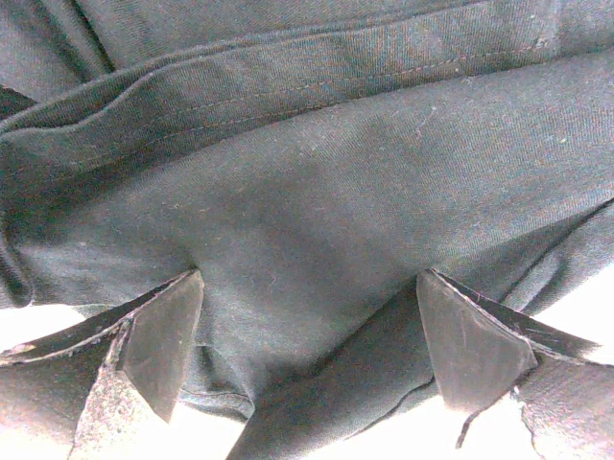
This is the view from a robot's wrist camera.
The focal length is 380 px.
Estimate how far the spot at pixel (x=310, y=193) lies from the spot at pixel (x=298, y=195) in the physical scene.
Approximately 0.4 cm
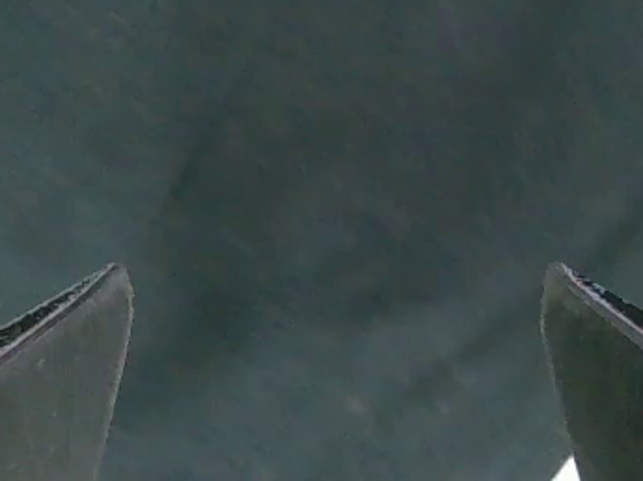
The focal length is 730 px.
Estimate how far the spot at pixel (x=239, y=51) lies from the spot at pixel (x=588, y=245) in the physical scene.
Approximately 9.9 cm
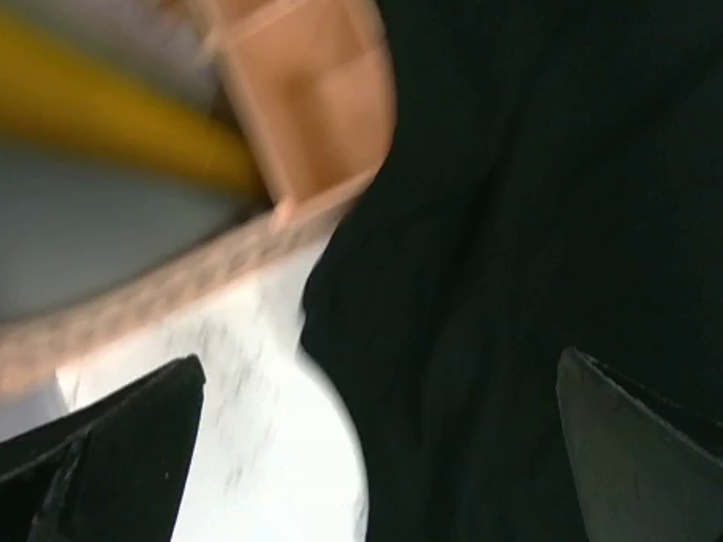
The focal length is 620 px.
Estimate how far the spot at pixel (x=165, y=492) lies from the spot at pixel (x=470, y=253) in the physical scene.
Approximately 21.8 cm
